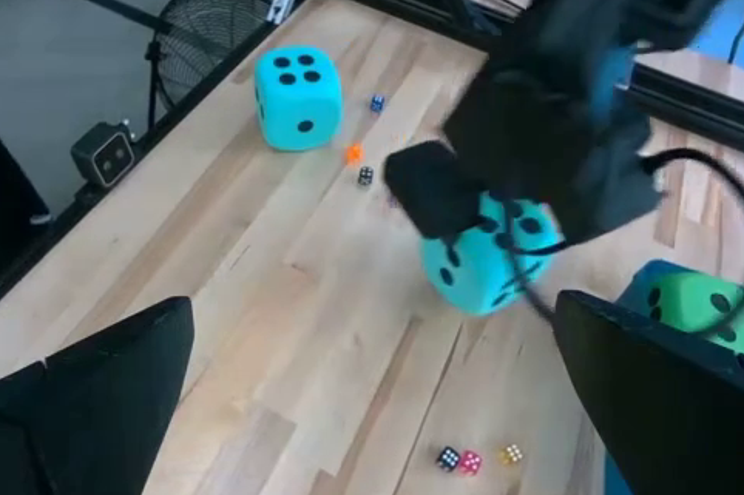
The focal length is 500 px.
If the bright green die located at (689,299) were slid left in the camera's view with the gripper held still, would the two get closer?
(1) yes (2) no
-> 1
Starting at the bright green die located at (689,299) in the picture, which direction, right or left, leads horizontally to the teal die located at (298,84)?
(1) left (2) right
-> 1
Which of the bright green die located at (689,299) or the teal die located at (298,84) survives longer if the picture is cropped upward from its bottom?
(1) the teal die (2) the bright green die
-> 1
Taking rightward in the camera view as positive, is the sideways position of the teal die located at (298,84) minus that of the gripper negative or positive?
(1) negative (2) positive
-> 1
